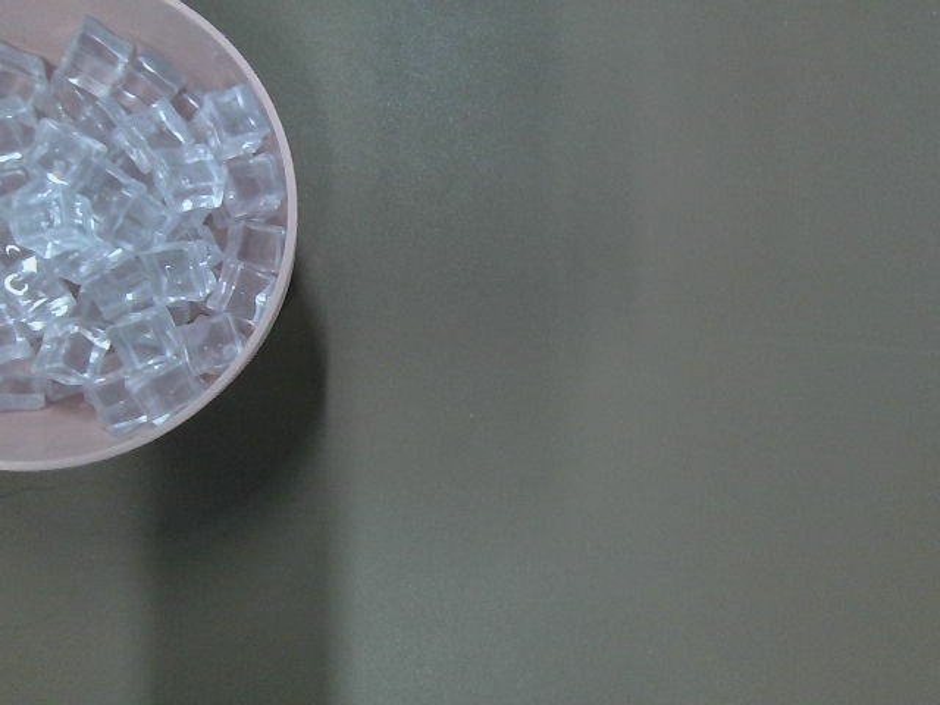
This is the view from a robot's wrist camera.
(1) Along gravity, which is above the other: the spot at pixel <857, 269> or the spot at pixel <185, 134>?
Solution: spot at pixel <185, 134>
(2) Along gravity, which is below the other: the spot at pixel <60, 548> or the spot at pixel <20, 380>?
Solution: spot at pixel <60, 548>
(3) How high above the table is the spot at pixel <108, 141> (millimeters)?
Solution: 59
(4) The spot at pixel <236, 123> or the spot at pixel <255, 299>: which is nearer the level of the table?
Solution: spot at pixel <255, 299>
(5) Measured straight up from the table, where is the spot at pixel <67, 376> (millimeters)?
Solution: 52
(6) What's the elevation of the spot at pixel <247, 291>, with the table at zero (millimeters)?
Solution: 55
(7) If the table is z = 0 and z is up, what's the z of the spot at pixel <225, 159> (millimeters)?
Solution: 68
